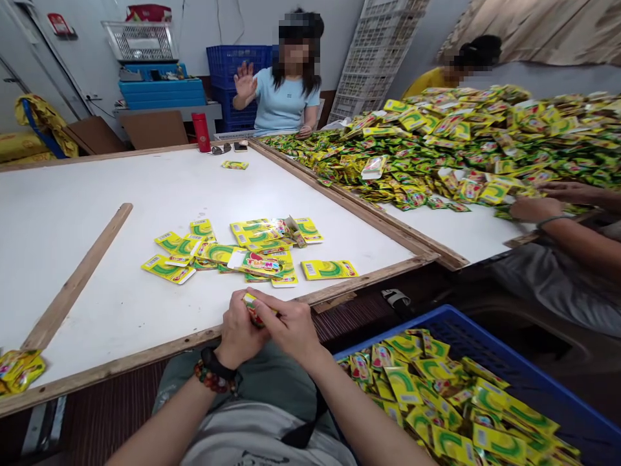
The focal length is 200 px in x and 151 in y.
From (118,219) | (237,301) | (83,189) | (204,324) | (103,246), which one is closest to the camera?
(237,301)

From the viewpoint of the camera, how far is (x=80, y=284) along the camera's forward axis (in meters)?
0.303

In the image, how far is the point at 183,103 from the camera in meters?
1.674

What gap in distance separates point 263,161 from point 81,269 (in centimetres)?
84.3

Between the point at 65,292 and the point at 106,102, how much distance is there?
2720mm

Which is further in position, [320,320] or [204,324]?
[320,320]

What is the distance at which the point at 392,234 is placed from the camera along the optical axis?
0.651 metres

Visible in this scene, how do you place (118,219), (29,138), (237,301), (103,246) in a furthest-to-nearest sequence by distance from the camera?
(29,138), (118,219), (103,246), (237,301)

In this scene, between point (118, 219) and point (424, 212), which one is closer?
point (118, 219)

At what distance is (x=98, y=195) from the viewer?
65.7 cm

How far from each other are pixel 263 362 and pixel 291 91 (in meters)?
1.540

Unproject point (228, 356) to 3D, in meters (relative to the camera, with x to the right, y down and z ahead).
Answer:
(-0.114, 0.232, 0.265)

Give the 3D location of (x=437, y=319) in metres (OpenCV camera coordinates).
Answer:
(0.431, 0.417, 0.920)

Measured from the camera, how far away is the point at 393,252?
63.3 cm

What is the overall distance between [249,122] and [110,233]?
2.273 meters

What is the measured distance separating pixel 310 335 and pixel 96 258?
525 millimetres

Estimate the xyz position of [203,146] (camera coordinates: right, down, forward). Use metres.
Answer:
(-0.527, -0.585, 0.912)

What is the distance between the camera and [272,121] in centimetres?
121.0

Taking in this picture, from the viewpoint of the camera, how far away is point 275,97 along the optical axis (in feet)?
3.621

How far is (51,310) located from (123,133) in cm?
268.0

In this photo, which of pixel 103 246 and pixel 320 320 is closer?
pixel 103 246

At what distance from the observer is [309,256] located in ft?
1.712

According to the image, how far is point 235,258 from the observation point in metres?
0.413
